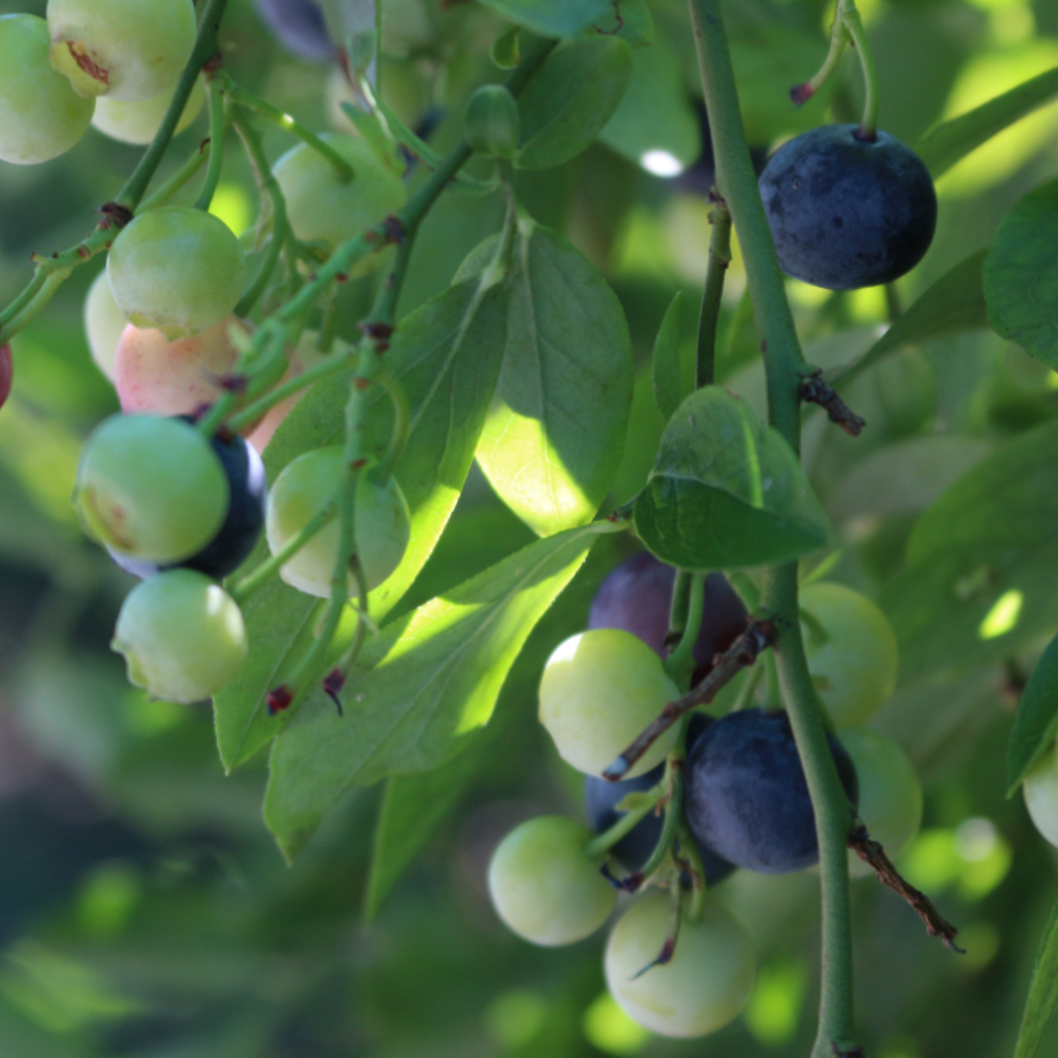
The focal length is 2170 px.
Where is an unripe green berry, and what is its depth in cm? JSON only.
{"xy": [604, 700], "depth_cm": 17.3}
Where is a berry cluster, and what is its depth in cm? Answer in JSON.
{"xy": [694, 782], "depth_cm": 17.8}
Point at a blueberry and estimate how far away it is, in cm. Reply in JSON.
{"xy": [847, 208], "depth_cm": 18.2}
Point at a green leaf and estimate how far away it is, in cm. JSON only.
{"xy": [422, 472], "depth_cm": 17.4}
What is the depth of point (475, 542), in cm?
24.1
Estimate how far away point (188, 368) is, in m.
0.18
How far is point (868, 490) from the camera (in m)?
0.25
